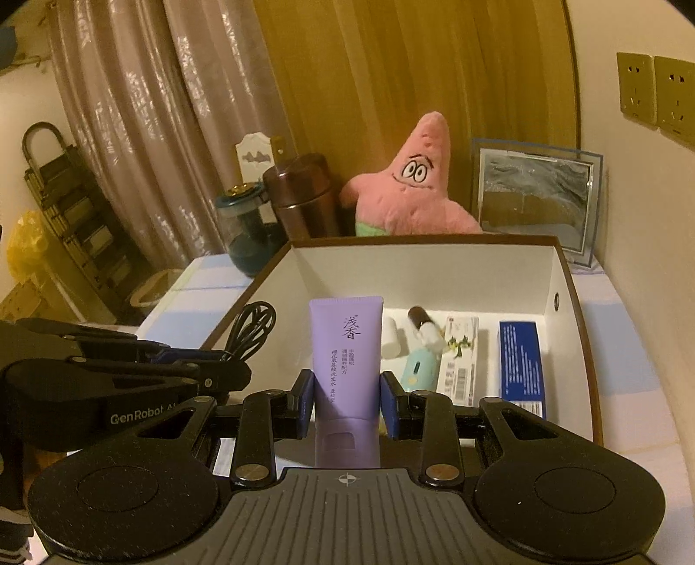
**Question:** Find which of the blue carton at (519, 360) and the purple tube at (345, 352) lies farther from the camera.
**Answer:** My answer is the blue carton.

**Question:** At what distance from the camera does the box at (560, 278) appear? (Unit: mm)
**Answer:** That's 285 mm.

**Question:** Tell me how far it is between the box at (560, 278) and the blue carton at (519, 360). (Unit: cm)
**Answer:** Somewhere around 10.5 cm.

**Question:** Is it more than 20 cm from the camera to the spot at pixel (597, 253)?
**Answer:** yes

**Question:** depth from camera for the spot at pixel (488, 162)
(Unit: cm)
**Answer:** I'd estimate 45.4 cm.

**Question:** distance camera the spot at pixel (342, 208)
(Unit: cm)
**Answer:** I'd estimate 54.1 cm.

